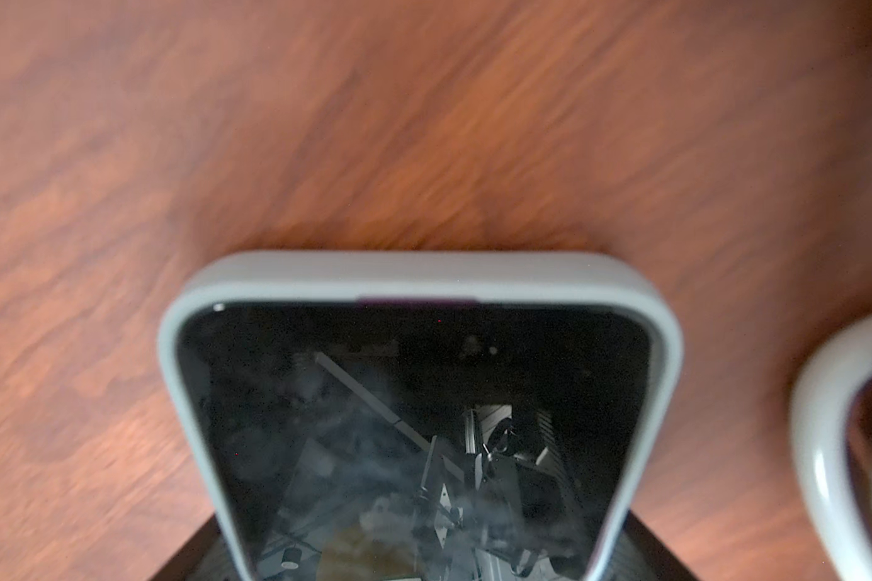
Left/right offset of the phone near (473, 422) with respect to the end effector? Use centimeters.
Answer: Right 0.7 centimeters.
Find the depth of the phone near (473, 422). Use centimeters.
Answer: 6.5 centimeters.
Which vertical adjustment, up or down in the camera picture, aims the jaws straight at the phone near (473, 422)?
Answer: Up.
